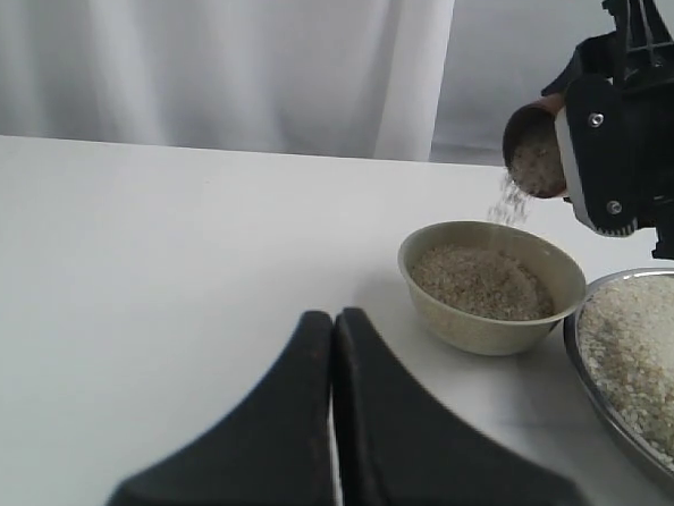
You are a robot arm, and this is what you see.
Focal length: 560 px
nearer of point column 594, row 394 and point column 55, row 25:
Point column 594, row 394
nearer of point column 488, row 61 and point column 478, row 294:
Point column 478, row 294
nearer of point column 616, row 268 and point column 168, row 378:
Point column 168, row 378
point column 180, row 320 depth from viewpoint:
41.4 cm
